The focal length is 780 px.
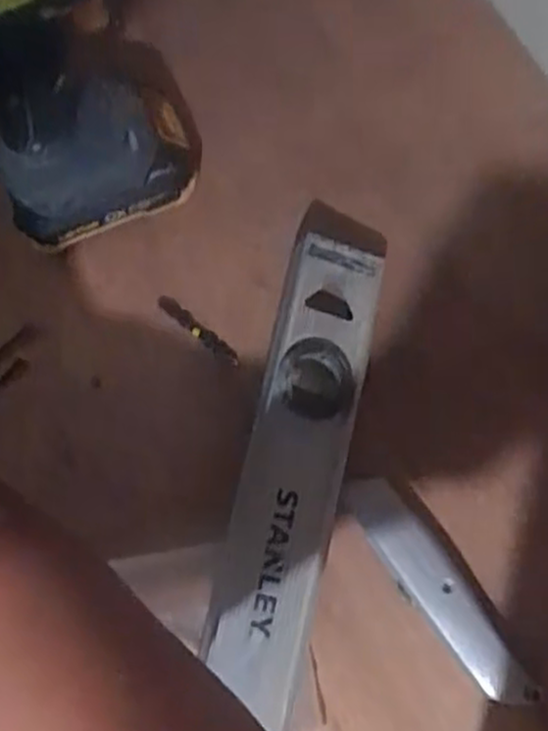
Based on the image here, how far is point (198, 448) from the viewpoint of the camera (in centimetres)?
45.8

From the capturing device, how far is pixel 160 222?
1.673ft

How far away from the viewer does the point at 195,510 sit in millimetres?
441

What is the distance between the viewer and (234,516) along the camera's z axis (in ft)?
1.411

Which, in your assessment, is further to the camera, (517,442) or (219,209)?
(219,209)

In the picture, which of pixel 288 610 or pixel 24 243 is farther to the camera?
pixel 24 243

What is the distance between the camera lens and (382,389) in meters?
0.472

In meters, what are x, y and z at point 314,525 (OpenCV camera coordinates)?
(0.022, 0.090, 0.434)

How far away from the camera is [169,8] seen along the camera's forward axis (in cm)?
60.0

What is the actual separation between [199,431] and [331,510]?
3.58 inches

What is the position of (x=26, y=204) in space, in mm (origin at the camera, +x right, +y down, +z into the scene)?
(-148, -96, 466)

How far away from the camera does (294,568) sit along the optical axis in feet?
1.393

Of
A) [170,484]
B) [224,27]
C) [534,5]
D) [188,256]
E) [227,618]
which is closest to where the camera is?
[227,618]

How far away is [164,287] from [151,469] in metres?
0.115

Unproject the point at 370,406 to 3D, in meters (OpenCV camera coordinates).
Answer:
(0.056, 0.025, 0.465)

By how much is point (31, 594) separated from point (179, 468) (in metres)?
0.171

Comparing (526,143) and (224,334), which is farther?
(526,143)

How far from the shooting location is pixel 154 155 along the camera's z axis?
0.465 metres

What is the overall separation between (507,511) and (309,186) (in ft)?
0.791

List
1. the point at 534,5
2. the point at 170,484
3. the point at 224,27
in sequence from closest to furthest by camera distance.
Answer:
the point at 170,484, the point at 224,27, the point at 534,5

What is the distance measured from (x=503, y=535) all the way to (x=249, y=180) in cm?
27.8

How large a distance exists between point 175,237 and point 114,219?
0.042 meters

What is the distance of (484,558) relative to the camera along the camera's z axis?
0.453m
